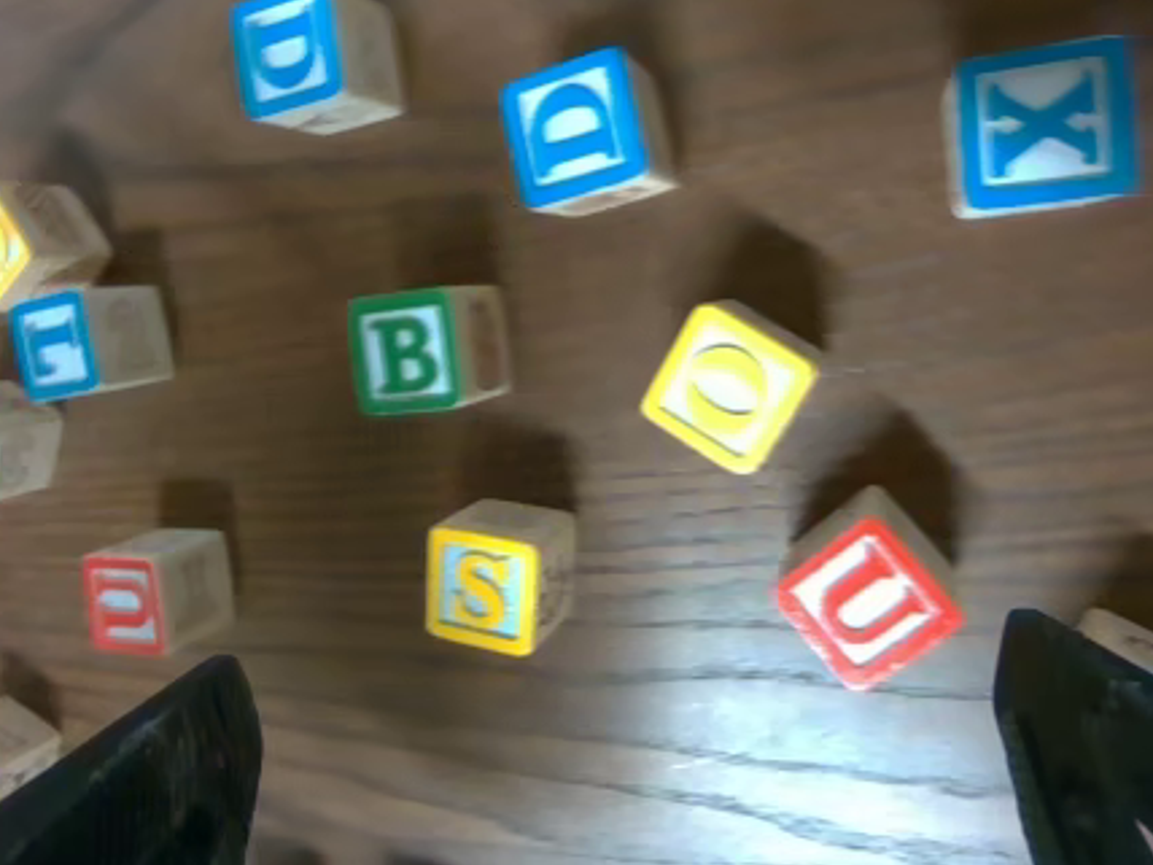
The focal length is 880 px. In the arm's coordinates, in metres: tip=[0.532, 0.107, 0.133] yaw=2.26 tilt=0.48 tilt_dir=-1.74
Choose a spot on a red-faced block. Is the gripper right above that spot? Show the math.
Red-faced block: at (866, 583)
Spot straight below the gripper: (772, 486)
Offset right in the picture: about 0.025 m
Offset up in the picture: about -0.014 m
Picture right, in the arm's axes = (cos(yaw), sin(yaw)) = (cos(2.26), sin(2.26)) = (-0.636, 0.772)
Picture up, in the arm's axes = (-sin(yaw), cos(yaw)) = (-0.772, -0.636)
Move = offset right * picture right + offset up * picture up = 0.025 * (-0.636, 0.772) + (-0.014) * (-0.772, -0.636) = (-0.005, 0.028) m
Goal = tip + move = (0.532, 0.107) + (-0.005, 0.028) = (0.527, 0.135) m
Length of the move = sqrt((-0.005)^2 + 0.028^2) = 0.028 m
Lined up (within 0.02 m)? 0.028 >= 0.02, so no
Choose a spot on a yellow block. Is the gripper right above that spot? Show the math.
Yellow block: at (734, 378)
Spot straight below the gripper: (772, 486)
Offset right in the picture: about -0.004 m
Offset up in the picture: about 0.029 m
Picture right, in the arm's axes = (cos(yaw), sin(yaw)) = (cos(2.26), sin(2.26)) = (-0.636, 0.772)
Picture up, in the arm's axes = (-sin(yaw), cos(yaw)) = (-0.772, -0.636)
Move = offset right * picture right + offset up * picture up = -0.004 * (-0.636, 0.772) + 0.029 * (-0.772, -0.636) = (-0.020, -0.022) m
Goal = tip + move = (0.532, 0.107) + (-0.020, -0.022) = (0.512, 0.085) m
Length of the move = sqrt((-0.020)^2 + (-0.022)^2) = 0.030 m
Lined up (within 0.02 m)? 0.030 >= 0.02, so no
